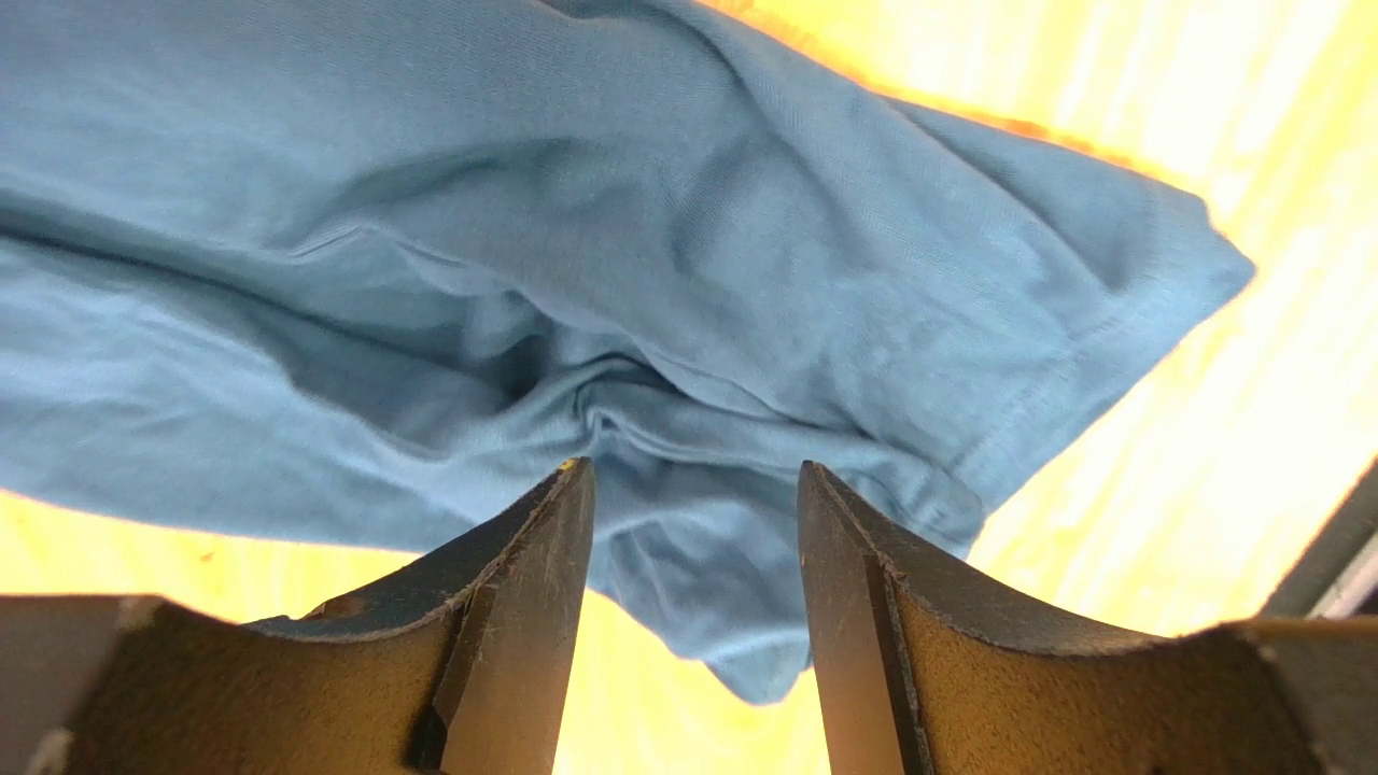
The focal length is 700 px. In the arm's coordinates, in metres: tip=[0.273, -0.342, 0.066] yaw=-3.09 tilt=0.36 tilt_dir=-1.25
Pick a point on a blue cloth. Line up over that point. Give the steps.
Blue cloth: pixel (437, 243)
Where the gripper would land: (711, 393)
Gap right in the picture ≈ -0.063 m
Gap up in the picture ≈ 0.040 m
Picture right, in the arm's axes = (cos(yaw), sin(yaw)) = (cos(-3.09), sin(-3.09)) = (-0.999, -0.052)
Picture up, in the arm's axes = (-sin(yaw), cos(yaw)) = (0.052, -0.999)
Move = gap right * picture right + gap up * picture up = -0.063 * (-0.999, -0.052) + 0.040 * (0.052, -0.999) = (0.065, -0.037) m
New position = tip + move = (0.273, -0.342) + (0.065, -0.037) = (0.338, -0.379) m
Distance to move = sqrt(0.065^2 + (-0.037)^2) = 0.075 m
Lined up already (within 0.02 m)? 0.075 >= 0.02, so no
